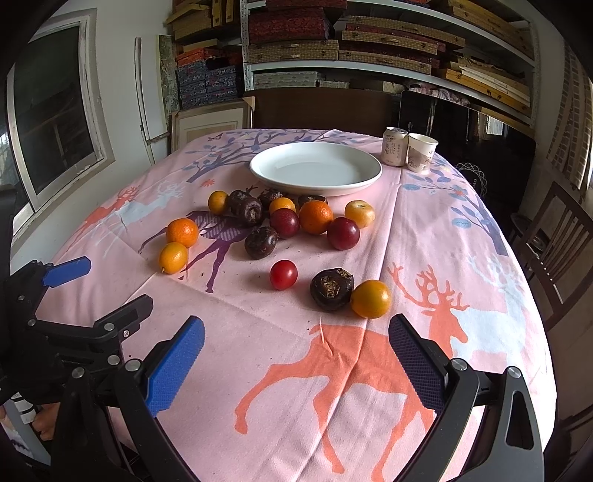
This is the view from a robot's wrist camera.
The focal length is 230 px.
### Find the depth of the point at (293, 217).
Approx. 28 centimetres.

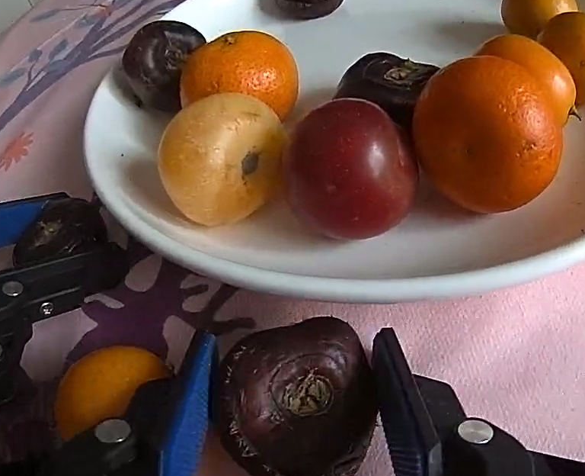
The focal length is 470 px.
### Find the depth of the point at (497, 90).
Approx. 11 centimetres.

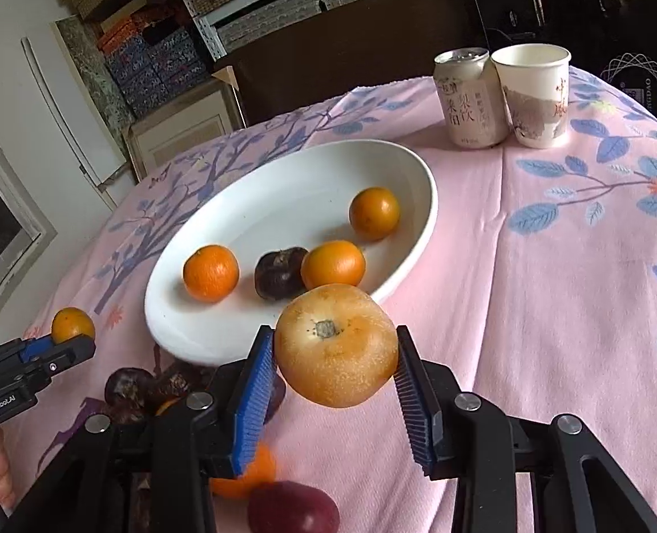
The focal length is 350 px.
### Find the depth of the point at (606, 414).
Approx. 11 centimetres.

